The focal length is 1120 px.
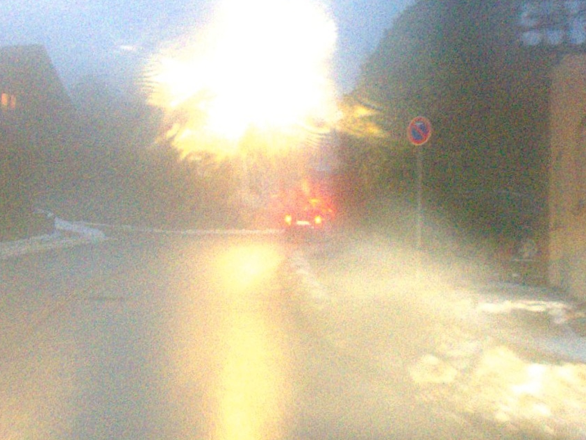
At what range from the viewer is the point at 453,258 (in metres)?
18.3

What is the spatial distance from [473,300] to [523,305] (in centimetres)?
81

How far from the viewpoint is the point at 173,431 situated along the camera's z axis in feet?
25.5

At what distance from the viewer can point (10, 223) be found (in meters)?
33.4

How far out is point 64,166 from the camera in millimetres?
53699

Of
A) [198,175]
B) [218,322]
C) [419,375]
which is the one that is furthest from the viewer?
[198,175]

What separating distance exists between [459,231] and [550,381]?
31.5 feet

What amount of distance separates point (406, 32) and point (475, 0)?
182cm

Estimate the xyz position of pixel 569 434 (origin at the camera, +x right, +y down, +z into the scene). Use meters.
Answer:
(1.83, 1.36, 7.63)

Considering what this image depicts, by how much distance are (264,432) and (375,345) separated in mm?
4097

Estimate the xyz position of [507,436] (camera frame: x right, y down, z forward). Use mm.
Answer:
(1476, 1419, 7887)

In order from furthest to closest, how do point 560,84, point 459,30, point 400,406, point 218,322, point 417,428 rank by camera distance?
point 459,30 → point 560,84 → point 218,322 → point 400,406 → point 417,428

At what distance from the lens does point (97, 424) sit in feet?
25.4

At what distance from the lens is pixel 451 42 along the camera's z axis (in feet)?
91.0

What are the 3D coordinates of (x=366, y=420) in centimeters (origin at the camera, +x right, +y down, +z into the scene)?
(53, 139, 823)

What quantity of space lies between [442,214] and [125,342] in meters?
7.27

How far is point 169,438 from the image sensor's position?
7.31 meters

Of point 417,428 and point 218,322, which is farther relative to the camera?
point 218,322

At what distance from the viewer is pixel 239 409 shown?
847cm

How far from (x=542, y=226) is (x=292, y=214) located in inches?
985

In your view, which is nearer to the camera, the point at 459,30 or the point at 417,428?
the point at 417,428

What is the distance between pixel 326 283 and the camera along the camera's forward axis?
18.7 meters
